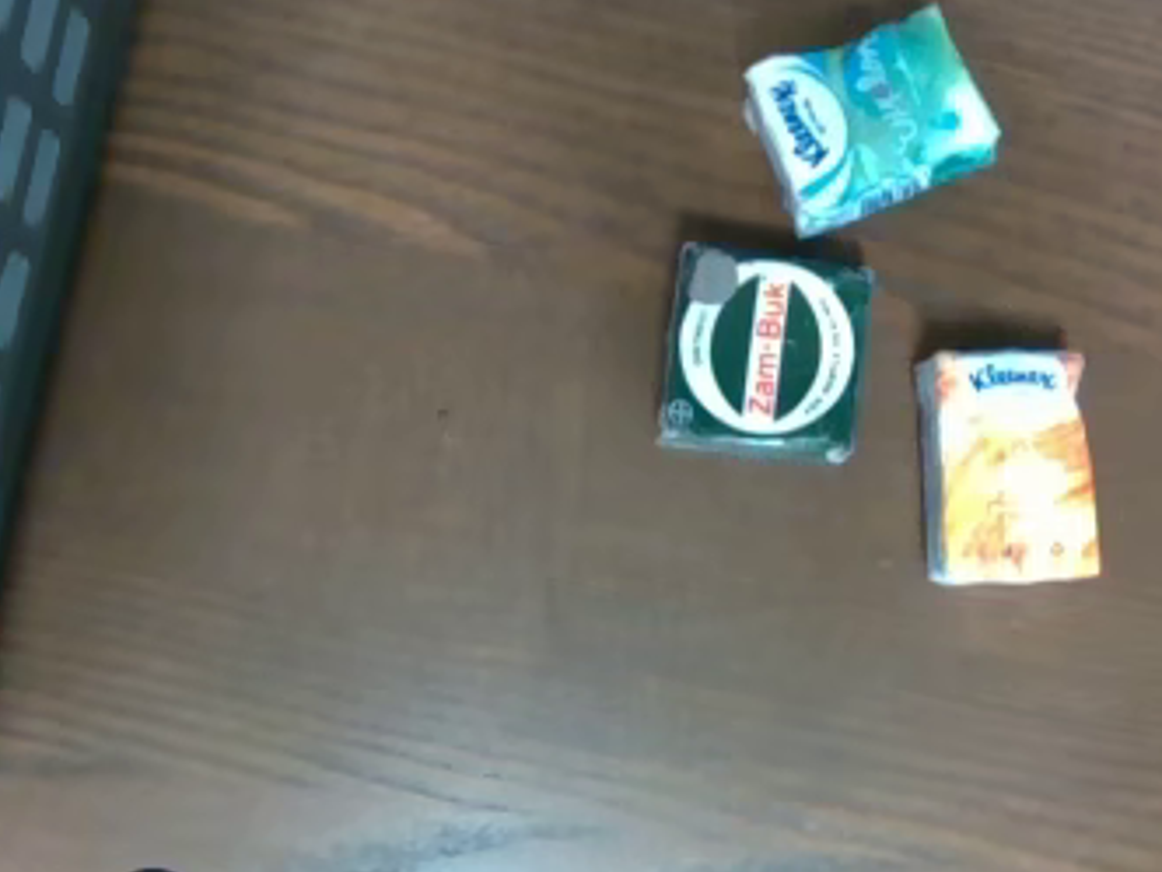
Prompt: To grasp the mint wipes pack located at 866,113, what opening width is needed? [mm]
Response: I'd say 69 millimeters.

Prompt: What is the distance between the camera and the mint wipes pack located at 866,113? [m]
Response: That's 0.357 meters.

